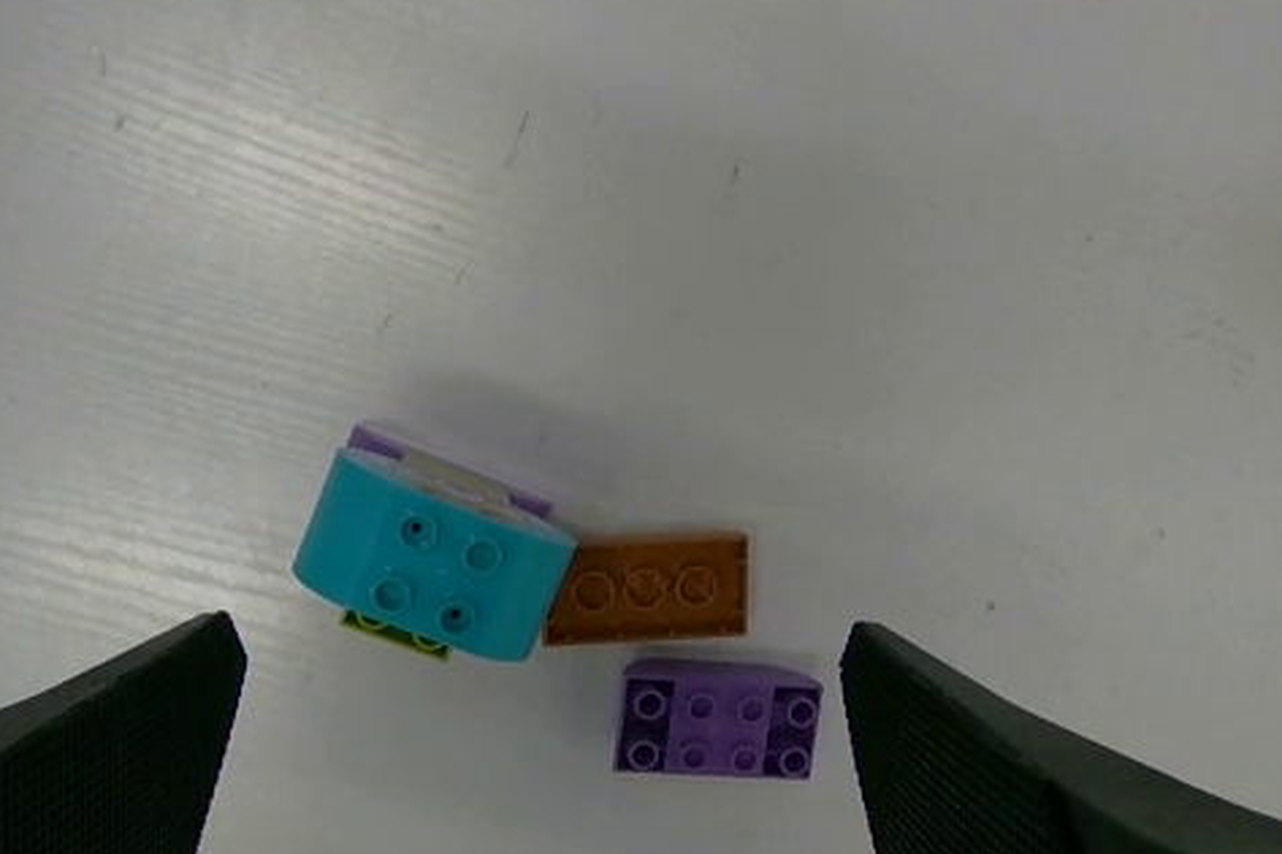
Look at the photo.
(1) the purple brick at pixel (695, 717), width
Measure in centimeters. Digits only.
Solution: 3.4
(2) What is the longest dimension of the purple brick at pixel (695, 717), in centimeters? Digits only.
Solution: 6.0
(3) Estimate the camera's range to the orange plate at pixel (665, 584). Measure in centimeters. Digits only.
Solution: 32.3
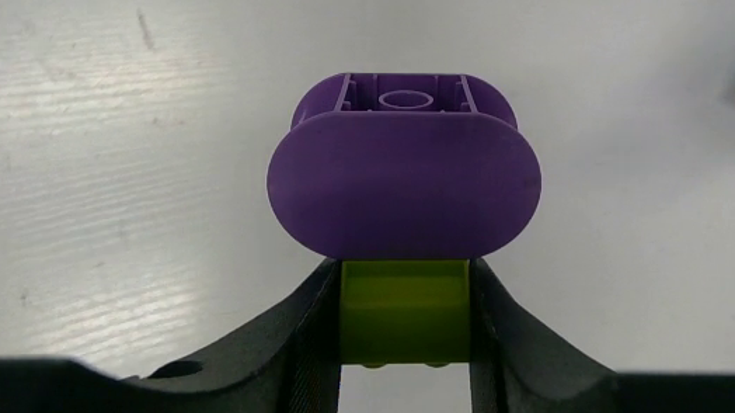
(4) the purple lego at pixel (394, 167), width
Measure in centimeters. Digits only.
Solution: 6.2
(5) Estimate the camera's range to the lime green lego at pixel (403, 308). Measure in centimeters. Digits only.
Solution: 13.2
